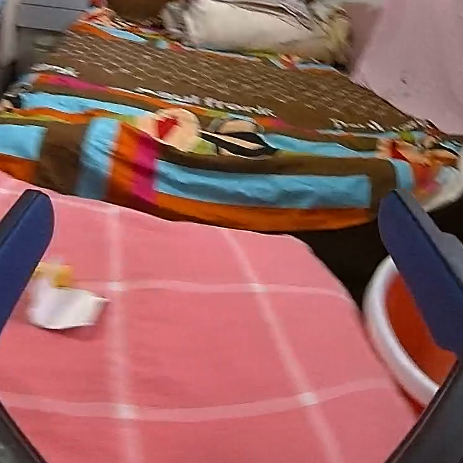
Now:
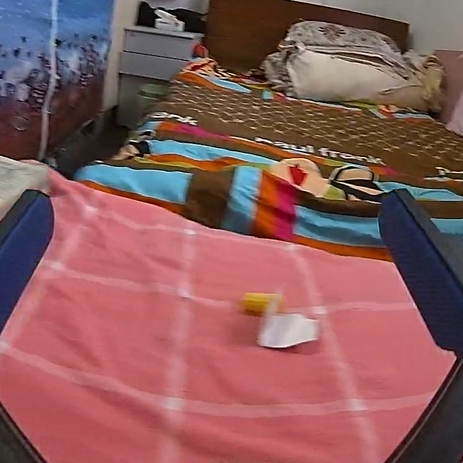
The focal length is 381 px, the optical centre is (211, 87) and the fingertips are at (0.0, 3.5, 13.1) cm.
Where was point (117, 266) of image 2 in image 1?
out of view
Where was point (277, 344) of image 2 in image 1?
[55, 324]
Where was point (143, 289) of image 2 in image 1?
out of view
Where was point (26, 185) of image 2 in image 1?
out of view
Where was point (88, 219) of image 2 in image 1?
out of view
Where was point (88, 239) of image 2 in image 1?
out of view
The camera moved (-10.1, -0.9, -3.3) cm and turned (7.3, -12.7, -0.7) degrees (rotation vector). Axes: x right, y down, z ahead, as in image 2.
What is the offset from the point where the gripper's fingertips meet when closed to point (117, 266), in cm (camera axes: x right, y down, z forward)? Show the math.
Same point in image 1: out of view, so can't triangulate
Estimated depth: about 27.7 cm
Right of the camera: about -7.6 cm
Down from the camera: about 14.4 cm
Offset = (right, down, depth) - fingertips = (-7.6, 14.4, 27.7) - (0.0, 3.5, 13.1) = (-7.6, 10.9, 14.6) cm
Is that point where the fingertips would close? no
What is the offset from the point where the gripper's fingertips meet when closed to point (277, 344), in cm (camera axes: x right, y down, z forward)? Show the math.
Same point in image 1: (55, 324)
Lens distortion: too large to triangulate
Estimated depth: about 21.0 cm
Right of the camera: about 4.5 cm
Down from the camera: about 17.2 cm
Offset = (right, down, depth) - fingertips = (4.5, 17.2, 21.0) - (0.0, 3.5, 13.1) = (4.5, 13.7, 7.9) cm
Is that point where the fingertips would close? no
